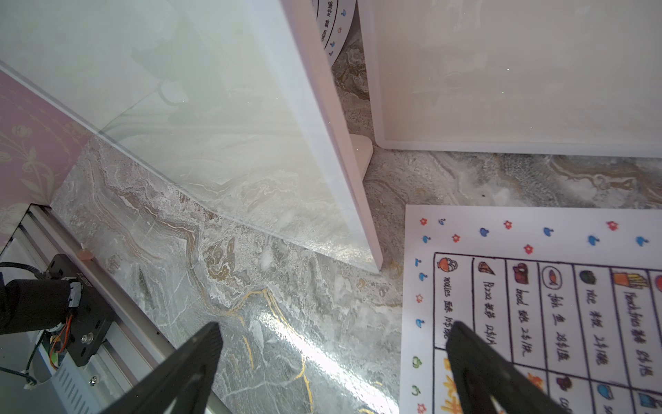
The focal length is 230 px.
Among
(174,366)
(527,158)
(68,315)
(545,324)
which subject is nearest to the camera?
(174,366)

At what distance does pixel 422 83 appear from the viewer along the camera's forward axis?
18.4 centimetres

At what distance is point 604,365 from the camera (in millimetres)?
154

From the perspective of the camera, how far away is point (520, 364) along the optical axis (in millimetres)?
168

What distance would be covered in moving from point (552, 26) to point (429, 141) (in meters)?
0.103

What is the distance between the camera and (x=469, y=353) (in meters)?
0.081

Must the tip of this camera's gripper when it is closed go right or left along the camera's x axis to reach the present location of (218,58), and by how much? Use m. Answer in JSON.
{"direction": "left", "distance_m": 0.032}

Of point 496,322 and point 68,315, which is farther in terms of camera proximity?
point 68,315

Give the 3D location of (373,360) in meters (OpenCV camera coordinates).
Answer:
(0.037, 0.127, 0.201)

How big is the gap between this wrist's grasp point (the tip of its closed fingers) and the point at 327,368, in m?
0.147

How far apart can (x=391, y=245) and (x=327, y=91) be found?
181mm

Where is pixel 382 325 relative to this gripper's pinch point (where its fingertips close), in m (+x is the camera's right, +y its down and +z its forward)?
(0.045, 0.050, 0.111)

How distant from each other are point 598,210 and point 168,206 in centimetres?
47.6

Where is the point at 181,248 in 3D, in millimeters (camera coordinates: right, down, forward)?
(-202, 57, 313)

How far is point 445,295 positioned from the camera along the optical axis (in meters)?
0.196

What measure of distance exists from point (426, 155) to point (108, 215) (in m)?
0.501

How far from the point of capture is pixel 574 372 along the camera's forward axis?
15.8cm

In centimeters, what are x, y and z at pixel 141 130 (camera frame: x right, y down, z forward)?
(-11.7, -4.1, 14.3)

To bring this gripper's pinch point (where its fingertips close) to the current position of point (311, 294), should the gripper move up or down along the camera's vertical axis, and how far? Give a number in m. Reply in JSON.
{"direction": "down", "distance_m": 0.036}

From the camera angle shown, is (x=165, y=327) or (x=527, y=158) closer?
(x=527, y=158)

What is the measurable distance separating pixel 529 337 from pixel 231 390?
0.884ft

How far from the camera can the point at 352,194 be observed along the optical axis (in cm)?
10.1

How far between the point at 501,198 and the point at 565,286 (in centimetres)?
7.3

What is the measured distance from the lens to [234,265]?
0.907 ft

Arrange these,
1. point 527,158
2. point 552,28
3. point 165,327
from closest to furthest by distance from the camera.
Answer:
point 552,28
point 527,158
point 165,327

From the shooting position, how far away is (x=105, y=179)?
42.4cm

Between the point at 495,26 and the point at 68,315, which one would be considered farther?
the point at 68,315
